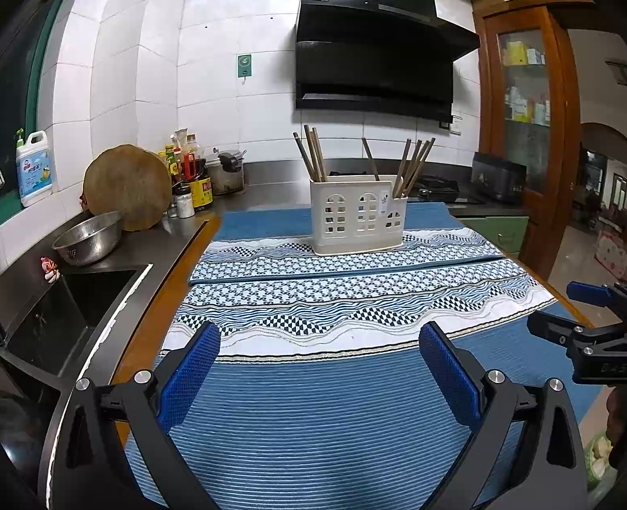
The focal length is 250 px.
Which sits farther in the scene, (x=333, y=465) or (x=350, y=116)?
(x=350, y=116)

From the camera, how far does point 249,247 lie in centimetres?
52.3

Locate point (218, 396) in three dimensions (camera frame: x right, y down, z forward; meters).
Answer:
(-0.101, 0.150, 0.220)

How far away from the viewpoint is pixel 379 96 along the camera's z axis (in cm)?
106.5

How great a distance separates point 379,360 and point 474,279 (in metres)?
0.265

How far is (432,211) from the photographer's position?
0.674 meters

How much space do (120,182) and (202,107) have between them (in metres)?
0.655

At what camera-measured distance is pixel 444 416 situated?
7.32 inches

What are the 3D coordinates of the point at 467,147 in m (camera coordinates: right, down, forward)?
(0.996, -0.697, 1.275)

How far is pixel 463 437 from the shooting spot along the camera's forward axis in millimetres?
158

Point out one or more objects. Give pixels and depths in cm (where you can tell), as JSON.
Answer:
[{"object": "white plastic utensil holder", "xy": [359, 218], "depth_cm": 45.9}, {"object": "round wooden board", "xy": [127, 185], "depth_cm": 62.8}, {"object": "blue patterned cloth", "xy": [317, 396], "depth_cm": 22.6}, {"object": "sink", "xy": [75, 299]}, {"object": "steel colander", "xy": [89, 236]}]

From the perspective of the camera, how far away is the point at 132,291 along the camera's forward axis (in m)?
0.403

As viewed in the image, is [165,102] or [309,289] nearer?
[309,289]

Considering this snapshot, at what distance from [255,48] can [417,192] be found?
3.573 ft

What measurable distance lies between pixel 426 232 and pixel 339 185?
0.291 metres

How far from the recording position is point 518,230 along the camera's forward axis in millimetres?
973

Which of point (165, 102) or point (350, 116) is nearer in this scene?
point (165, 102)

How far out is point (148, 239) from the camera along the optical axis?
0.640 meters
